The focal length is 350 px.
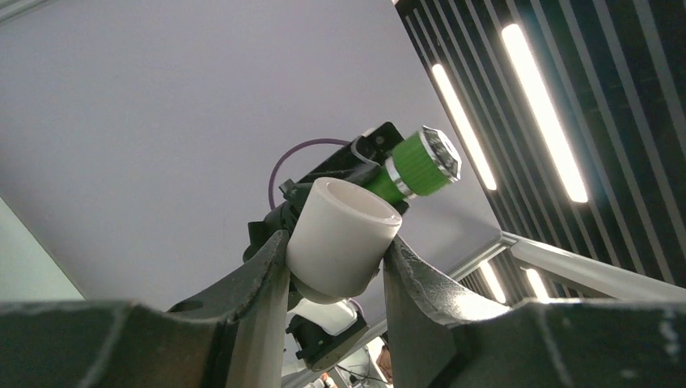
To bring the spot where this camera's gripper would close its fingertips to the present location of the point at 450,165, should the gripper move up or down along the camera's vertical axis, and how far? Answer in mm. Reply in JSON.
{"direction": "up", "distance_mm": 35}

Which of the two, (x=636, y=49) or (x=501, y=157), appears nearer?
(x=636, y=49)

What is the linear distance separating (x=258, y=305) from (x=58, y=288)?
31.55 inches

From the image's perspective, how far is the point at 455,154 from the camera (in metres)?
0.22

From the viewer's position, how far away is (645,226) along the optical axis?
1869 millimetres

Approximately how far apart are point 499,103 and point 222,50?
84.90 inches

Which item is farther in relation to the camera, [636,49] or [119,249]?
[636,49]

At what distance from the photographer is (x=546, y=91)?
1.99m

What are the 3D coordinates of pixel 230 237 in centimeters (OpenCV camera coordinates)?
(-27.8, 10.2, 83.8)

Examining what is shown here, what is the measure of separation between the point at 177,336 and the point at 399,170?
17.6 centimetres

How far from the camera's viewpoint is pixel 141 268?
799mm

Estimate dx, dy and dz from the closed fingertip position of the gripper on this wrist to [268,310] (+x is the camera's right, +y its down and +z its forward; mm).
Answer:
(-16, 10, -65)

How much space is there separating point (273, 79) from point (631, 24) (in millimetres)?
1589

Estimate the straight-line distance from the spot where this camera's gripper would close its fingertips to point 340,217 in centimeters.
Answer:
3.9

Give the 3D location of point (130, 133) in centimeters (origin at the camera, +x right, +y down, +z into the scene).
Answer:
(-47.6, -13.5, 76.5)

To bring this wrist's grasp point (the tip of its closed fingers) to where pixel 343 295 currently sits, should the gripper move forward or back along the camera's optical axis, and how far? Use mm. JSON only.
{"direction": "back", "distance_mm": 25}

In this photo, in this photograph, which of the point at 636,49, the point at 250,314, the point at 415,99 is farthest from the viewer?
the point at 636,49

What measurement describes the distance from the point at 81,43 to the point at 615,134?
7.149 feet

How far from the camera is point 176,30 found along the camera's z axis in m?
0.76

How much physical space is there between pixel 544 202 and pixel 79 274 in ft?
8.78

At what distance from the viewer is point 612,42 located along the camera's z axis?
154.5cm

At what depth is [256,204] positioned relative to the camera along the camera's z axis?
33.21 inches

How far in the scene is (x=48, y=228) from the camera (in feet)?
2.45

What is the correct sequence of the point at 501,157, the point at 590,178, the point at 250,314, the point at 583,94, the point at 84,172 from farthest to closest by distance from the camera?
the point at 501,157 → the point at 590,178 → the point at 583,94 → the point at 84,172 → the point at 250,314

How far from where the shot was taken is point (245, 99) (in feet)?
2.66

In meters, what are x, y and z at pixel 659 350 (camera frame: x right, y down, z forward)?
(0.029, 0.014, 0.032)
